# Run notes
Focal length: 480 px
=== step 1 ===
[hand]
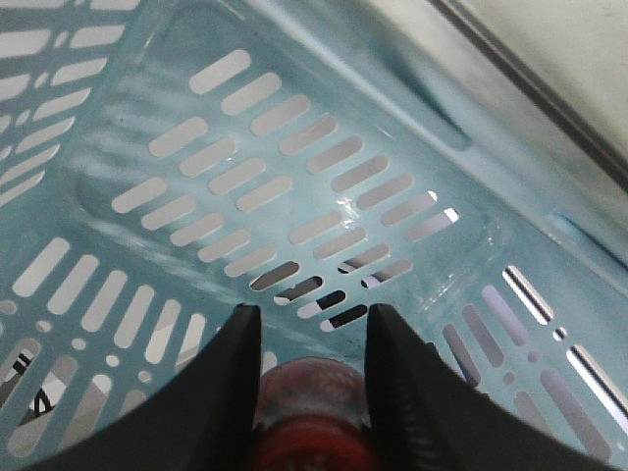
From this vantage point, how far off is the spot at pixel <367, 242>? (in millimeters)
299 millimetres.

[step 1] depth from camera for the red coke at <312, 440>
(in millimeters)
87 millimetres.

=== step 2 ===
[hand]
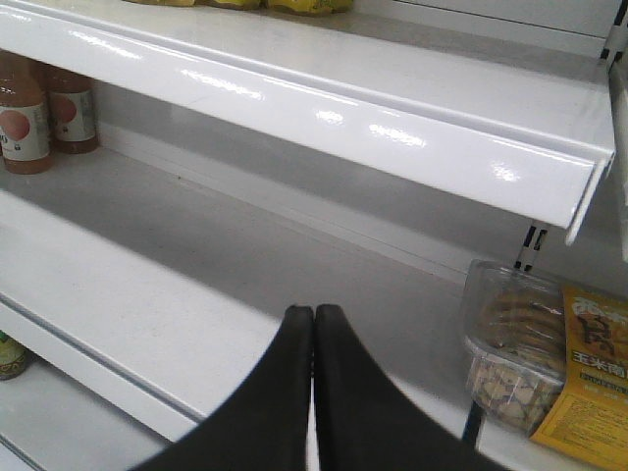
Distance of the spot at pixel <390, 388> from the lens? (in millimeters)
81 millimetres.

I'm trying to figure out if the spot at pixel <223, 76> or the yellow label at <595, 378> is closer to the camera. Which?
The spot at pixel <223, 76>.

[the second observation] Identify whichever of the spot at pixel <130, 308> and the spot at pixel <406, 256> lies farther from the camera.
The spot at pixel <406, 256>.

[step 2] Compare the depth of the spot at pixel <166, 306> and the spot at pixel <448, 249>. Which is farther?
The spot at pixel <448, 249>.

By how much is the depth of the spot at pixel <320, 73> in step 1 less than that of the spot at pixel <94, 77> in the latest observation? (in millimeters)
53 millimetres.

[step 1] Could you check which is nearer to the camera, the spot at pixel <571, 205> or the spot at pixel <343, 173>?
The spot at pixel <571, 205>.

